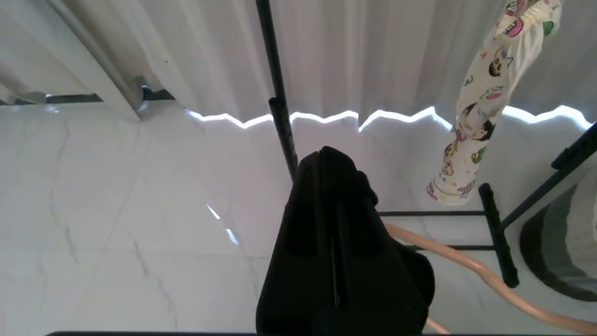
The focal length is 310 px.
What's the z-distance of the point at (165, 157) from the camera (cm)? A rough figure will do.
Roughly 146 centimeters.
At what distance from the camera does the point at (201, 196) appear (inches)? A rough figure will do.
Estimated at 53 inches.
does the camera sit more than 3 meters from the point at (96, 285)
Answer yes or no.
No
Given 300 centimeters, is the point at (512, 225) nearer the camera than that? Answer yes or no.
Yes
